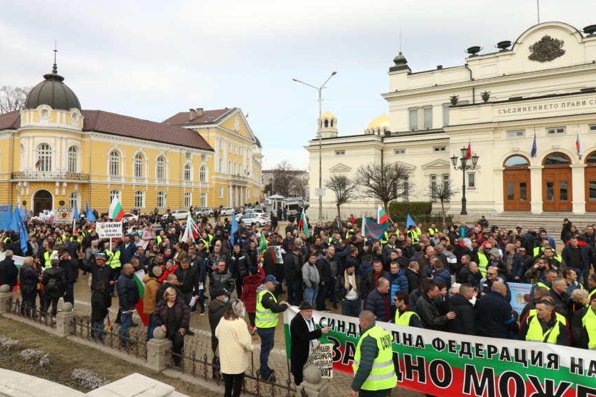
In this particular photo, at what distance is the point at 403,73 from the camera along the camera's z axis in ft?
162

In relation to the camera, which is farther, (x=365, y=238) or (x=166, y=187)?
(x=166, y=187)

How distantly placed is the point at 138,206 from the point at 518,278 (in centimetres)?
4614

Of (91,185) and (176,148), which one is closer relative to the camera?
(91,185)

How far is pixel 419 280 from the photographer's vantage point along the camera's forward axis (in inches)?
371

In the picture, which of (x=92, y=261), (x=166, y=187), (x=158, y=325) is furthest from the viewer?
(x=166, y=187)

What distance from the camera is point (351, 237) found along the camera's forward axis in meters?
14.5

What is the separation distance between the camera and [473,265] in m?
9.76

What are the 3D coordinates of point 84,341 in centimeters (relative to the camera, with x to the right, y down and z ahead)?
(-448, 301, 803)

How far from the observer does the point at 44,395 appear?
3.18 metres

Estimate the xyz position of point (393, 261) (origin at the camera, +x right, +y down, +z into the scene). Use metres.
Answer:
(2.09, 1.40, 9.24)

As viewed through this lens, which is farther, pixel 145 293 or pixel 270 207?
pixel 270 207

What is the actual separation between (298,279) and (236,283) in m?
2.71

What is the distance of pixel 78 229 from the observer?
18.9 metres

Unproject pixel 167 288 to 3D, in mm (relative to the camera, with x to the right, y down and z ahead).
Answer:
(-2273, 1574, 6811)

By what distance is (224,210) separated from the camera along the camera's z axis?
178ft

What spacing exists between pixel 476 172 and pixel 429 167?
6.26 metres

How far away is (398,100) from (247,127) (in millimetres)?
31592

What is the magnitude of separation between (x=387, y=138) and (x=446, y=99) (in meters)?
8.31

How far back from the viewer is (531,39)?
42.6 metres

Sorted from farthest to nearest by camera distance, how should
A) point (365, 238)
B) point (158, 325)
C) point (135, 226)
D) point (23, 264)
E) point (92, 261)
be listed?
point (135, 226) → point (365, 238) → point (92, 261) → point (23, 264) → point (158, 325)

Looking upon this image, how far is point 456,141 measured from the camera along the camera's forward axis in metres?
36.9

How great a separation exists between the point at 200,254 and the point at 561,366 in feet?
28.9
